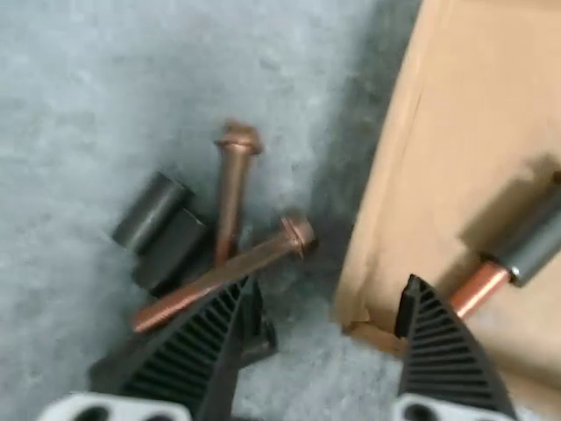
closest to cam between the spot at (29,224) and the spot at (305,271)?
The spot at (305,271)
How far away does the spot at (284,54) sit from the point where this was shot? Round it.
18 cm
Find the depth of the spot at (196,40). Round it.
19 cm
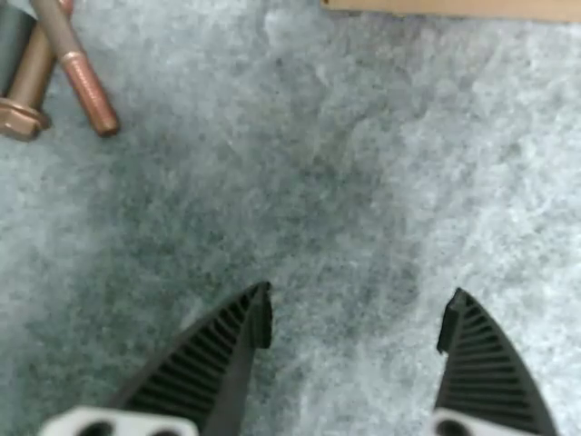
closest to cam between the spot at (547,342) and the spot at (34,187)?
The spot at (547,342)
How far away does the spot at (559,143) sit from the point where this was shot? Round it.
14 cm
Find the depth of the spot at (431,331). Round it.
13 cm
